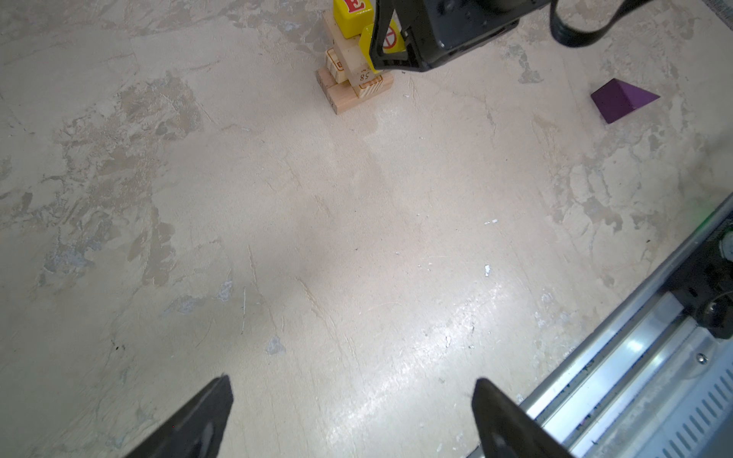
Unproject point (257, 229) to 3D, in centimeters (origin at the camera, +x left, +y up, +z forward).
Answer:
(9.8, -0.8, 26.5)

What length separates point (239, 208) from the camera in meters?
0.268

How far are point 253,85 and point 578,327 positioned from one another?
0.431 meters

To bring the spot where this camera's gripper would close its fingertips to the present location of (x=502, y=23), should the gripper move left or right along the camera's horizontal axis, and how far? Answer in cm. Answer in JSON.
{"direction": "right", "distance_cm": 7.8}

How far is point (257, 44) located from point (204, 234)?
0.219 meters

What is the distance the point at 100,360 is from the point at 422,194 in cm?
34.2

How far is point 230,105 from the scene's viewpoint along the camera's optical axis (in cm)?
29.0

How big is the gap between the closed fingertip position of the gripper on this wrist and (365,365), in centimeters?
17.2

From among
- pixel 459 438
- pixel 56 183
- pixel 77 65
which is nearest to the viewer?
pixel 459 438

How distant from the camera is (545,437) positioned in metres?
0.068

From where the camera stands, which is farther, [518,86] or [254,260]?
[518,86]

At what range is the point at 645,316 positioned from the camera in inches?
10.79

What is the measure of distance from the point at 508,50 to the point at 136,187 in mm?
464

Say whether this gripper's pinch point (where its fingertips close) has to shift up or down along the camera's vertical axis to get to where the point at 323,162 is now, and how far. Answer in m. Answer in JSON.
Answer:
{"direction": "up", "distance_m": 0.112}

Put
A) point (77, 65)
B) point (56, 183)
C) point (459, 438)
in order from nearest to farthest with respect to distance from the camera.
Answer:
point (459, 438) < point (56, 183) < point (77, 65)

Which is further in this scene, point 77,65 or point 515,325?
point 77,65

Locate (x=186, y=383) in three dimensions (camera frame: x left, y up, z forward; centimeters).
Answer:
(15.0, -13.8, 23.3)

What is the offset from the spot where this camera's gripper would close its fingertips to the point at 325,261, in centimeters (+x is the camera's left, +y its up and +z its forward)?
(2.6, 1.2, 16.9)

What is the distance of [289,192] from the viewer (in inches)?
10.83

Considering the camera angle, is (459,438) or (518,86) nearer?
(459,438)

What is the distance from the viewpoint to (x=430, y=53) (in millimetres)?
127

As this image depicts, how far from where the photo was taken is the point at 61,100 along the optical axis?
27.9 centimetres

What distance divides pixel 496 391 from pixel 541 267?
24.9cm

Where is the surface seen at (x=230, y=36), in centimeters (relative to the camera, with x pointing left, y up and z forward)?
(14.5, 20.7, 30.9)

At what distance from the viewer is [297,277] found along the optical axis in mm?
258

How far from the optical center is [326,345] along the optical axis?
9.75 inches

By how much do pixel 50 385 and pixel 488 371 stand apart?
401 mm
